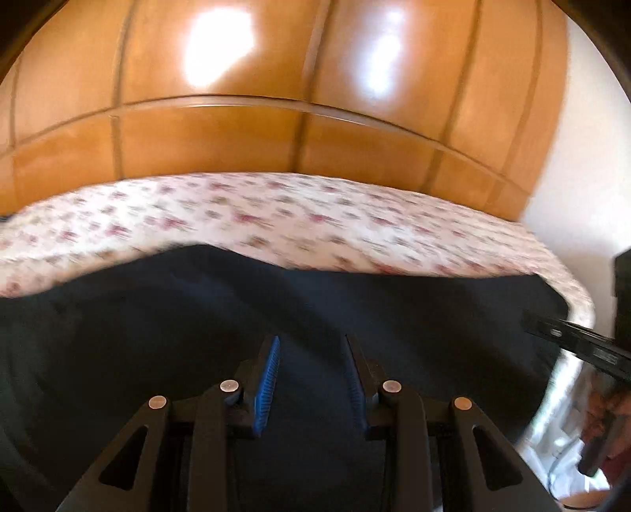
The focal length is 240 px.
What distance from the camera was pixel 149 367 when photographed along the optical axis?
11.8 cm

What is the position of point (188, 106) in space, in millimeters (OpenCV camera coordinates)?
(-233, -320, 342)

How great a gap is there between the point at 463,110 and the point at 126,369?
0.818 metres

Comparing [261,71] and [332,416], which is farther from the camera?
[261,71]

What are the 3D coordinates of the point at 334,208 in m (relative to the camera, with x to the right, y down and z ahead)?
(0.040, -0.101, 0.374)

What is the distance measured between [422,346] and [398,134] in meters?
0.515

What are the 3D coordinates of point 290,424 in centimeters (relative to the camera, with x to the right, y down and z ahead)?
(-1.1, 8.9, 12.2)

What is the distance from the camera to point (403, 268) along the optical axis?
291mm

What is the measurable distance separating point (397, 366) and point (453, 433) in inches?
4.91

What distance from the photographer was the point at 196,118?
36.4cm

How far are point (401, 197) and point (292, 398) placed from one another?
498 millimetres

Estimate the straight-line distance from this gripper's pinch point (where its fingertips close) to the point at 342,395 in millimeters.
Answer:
52

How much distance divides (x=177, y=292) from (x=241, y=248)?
0.115 meters

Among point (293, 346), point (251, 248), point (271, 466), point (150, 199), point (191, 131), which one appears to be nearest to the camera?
point (271, 466)

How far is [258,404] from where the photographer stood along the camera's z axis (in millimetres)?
68

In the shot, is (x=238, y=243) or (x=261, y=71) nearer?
(x=238, y=243)

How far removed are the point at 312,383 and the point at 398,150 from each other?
1.890ft

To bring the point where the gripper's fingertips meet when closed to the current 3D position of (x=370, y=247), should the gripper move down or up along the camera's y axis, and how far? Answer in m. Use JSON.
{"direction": "up", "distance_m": 0.068}

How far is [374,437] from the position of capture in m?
0.061

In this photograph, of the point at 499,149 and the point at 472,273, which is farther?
the point at 499,149

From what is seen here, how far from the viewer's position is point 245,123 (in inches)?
15.86

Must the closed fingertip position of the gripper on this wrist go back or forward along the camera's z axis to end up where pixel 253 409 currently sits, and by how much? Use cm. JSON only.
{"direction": "back", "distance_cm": 6.6}

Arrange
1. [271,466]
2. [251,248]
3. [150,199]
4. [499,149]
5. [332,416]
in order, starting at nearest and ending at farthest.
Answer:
[271,466] < [332,416] < [251,248] < [150,199] < [499,149]

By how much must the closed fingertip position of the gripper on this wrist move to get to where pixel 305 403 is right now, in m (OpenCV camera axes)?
(-0.002, 0.046, 0.002)

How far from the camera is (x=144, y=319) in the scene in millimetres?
137

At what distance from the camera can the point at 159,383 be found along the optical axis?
4.49 inches

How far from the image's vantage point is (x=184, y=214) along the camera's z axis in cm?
29.7
